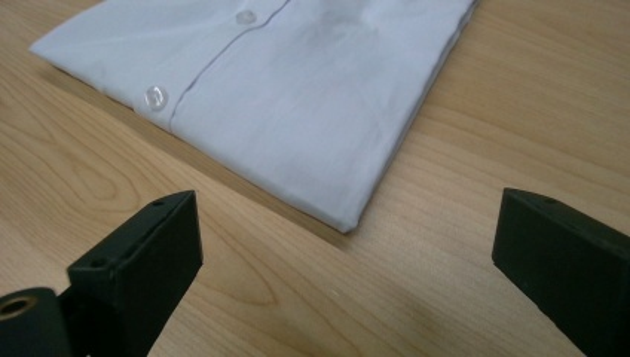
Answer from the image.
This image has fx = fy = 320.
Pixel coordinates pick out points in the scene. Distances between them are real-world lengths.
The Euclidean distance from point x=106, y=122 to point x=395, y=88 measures 0.153 m.
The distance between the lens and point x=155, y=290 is 0.066 m.
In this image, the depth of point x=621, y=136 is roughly 0.160 m.
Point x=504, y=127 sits 0.164 m from the camera.
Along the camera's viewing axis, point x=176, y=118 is 0.150 m out.
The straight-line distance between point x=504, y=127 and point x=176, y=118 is 0.162 m.
